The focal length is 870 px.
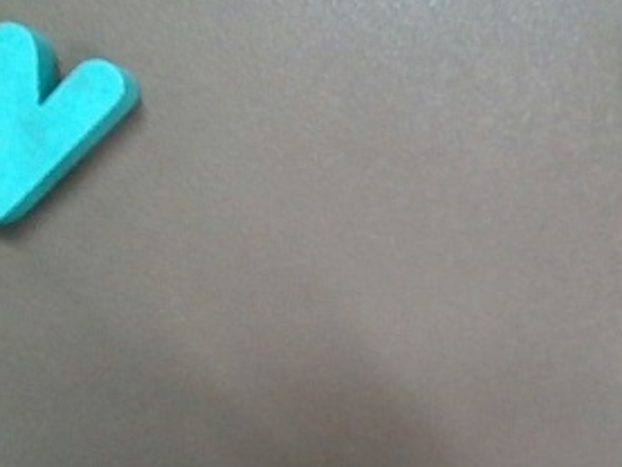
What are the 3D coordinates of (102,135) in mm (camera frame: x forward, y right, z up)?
(155, -34, 16)

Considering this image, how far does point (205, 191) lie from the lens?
0.15 m

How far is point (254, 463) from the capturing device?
6.07 inches

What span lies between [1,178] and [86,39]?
0.03m

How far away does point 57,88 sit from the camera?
0.491 feet

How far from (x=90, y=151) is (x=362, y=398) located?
0.207 feet

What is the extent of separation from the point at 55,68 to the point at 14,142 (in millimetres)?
15

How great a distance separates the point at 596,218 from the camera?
0.15 meters

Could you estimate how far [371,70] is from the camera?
0.15 metres

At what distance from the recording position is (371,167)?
0.495 feet

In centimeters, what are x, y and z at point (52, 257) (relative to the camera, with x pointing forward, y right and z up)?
(15.8, -4.4, -0.4)

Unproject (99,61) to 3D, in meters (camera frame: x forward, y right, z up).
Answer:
(0.149, -0.033, 0.027)

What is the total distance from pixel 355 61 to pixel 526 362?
0.195 ft

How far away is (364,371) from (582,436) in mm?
40

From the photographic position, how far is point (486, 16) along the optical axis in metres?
0.15

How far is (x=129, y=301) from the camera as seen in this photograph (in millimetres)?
157

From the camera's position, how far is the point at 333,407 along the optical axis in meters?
0.15

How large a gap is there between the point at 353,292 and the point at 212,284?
25mm
